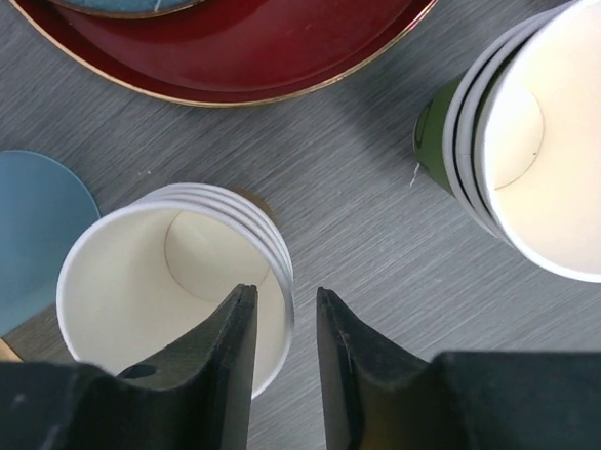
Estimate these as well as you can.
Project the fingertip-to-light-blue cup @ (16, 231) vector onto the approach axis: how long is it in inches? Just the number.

2.0

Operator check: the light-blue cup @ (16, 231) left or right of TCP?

left

